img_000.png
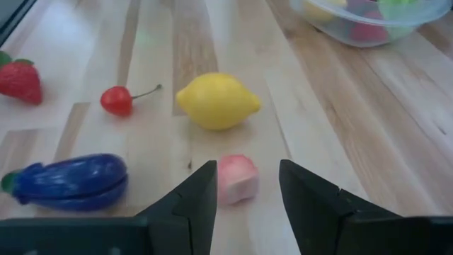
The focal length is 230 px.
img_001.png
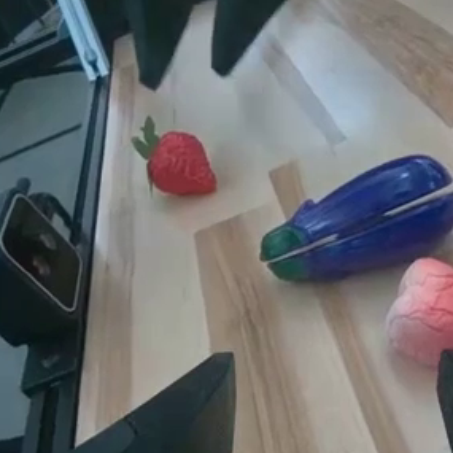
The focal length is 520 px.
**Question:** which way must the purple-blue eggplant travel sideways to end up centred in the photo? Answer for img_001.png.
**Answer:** Left

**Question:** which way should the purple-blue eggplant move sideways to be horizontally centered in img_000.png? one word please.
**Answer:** Right

